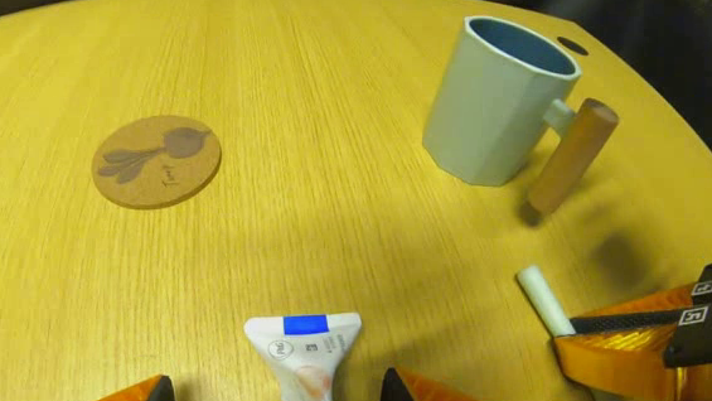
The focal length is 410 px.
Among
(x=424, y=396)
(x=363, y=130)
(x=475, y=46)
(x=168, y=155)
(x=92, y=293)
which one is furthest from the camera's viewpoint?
(x=363, y=130)

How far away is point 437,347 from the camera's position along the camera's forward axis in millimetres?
189

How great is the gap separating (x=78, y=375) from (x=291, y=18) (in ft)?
1.410

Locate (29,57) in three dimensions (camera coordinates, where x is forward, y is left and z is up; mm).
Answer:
(293, 328, 180)

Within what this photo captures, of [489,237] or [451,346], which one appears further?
[489,237]

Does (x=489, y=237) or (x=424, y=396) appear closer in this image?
(x=424, y=396)

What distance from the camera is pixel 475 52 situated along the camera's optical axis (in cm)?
21.0

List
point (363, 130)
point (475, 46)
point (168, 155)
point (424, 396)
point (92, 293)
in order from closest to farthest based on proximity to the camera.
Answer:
point (424, 396) → point (92, 293) → point (475, 46) → point (168, 155) → point (363, 130)

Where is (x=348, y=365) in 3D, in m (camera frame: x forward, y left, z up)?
(0.174, 0.001, -0.087)

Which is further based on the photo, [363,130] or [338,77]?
[338,77]

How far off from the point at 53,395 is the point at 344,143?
0.811 ft

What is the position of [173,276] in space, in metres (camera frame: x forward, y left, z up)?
(0.185, 0.091, -0.044)

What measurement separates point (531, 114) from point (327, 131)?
5.52 inches

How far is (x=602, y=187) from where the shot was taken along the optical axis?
30.6 centimetres

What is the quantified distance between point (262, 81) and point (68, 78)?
0.179 m

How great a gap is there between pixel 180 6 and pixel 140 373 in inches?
17.73

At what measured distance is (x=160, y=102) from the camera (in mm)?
273

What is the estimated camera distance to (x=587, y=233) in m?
0.266

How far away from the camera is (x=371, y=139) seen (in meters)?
0.284

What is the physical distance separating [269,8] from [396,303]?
40.4 cm

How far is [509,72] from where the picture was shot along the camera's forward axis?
200mm

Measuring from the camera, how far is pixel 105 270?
0.579 ft

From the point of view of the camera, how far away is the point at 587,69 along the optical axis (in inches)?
19.05
